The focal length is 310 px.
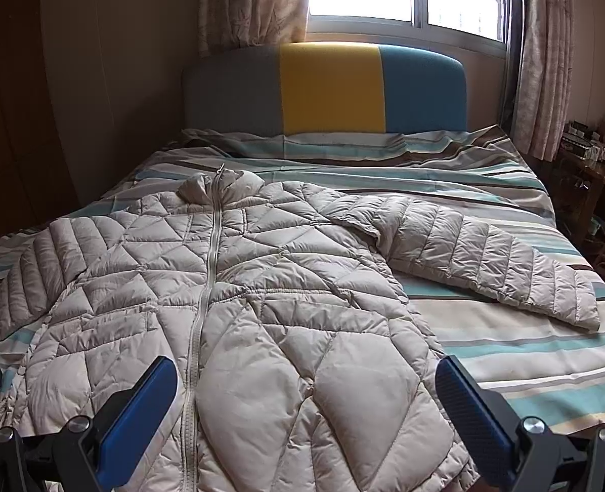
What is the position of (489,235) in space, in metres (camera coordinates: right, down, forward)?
(0.301, -0.022, 0.439)

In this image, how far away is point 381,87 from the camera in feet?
3.385

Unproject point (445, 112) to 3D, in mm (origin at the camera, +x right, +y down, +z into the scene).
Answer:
(565, -547, 1074)

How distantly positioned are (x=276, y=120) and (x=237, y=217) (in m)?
0.679

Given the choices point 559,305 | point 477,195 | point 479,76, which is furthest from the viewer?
point 479,76

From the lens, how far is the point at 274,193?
58.0cm

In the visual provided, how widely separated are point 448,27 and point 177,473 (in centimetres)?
176.8

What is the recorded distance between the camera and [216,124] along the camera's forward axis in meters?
1.068

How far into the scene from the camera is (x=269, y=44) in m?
1.024

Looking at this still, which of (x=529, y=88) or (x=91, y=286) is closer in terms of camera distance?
(x=91, y=286)

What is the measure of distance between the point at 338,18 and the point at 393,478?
5.087 ft

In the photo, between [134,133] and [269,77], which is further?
[134,133]

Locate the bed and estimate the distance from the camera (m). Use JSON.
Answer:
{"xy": [533, 355], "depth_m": 0.290}

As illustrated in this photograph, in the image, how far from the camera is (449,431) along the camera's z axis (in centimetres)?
18.9

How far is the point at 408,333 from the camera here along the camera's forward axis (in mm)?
285

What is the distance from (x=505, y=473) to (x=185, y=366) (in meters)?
0.273

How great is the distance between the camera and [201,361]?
26.6cm

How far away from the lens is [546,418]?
0.214 metres
